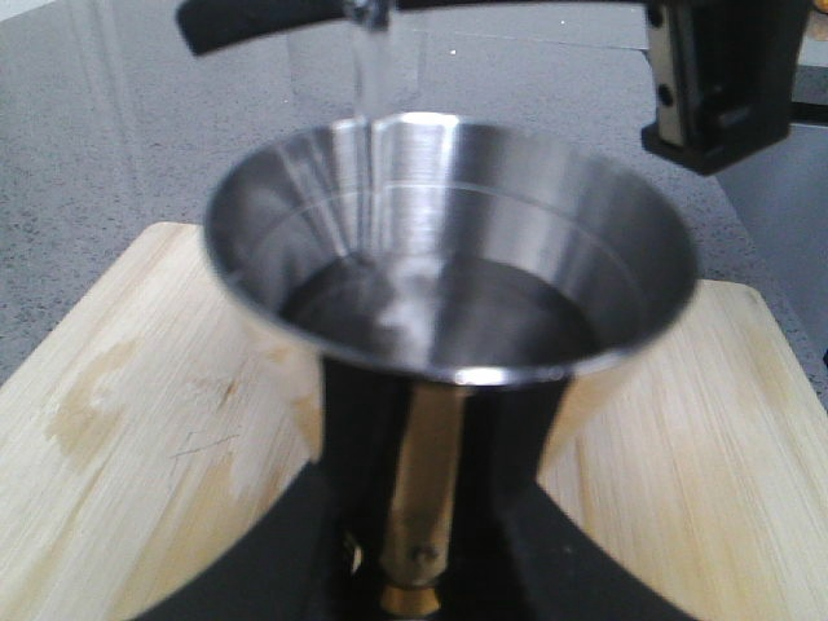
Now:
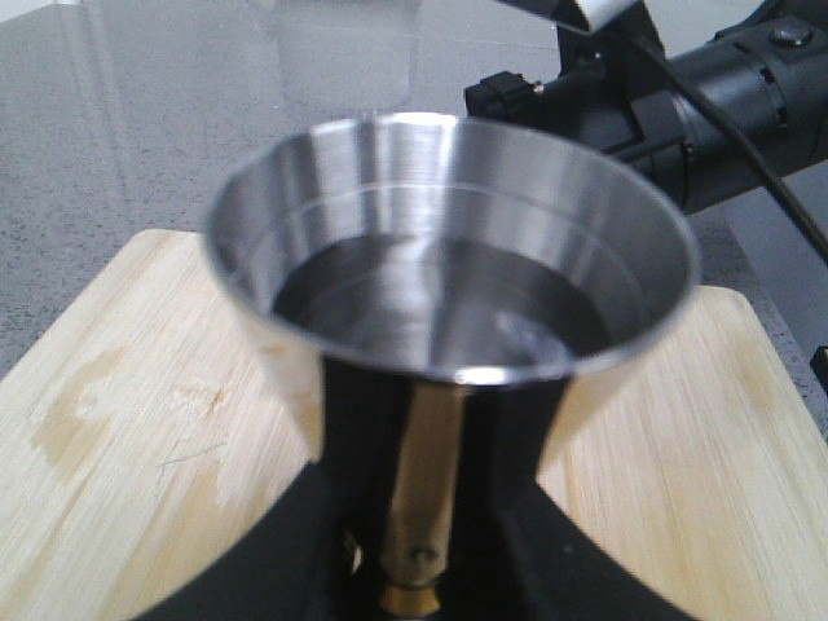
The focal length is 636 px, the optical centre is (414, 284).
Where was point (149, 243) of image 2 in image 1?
[160, 236]
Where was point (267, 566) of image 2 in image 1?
on the gripper
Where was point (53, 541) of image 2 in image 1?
[68, 530]
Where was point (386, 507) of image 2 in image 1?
on the gripper
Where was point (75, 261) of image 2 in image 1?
[87, 254]
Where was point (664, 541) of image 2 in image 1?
[677, 535]
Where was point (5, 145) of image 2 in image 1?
[17, 139]
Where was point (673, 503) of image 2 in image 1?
[686, 497]
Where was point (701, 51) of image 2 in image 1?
moved
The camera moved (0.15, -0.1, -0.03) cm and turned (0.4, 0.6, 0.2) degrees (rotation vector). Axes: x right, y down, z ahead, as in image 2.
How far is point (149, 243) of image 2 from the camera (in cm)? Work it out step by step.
Same point in image 1: (160, 236)
Lens distortion: small
Corrected for the turn = (160, 236) rotated by (-0.4, -0.6, -0.2) degrees = (152, 241)
Parallax in x = 152 - 149 = 3 px, too small to triangulate
Depth by eye ~ 28.9 cm
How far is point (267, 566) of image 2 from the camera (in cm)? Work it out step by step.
Same point in image 1: it moves with the camera, so can't triangulate
Depth by eye ~ 7.0 cm
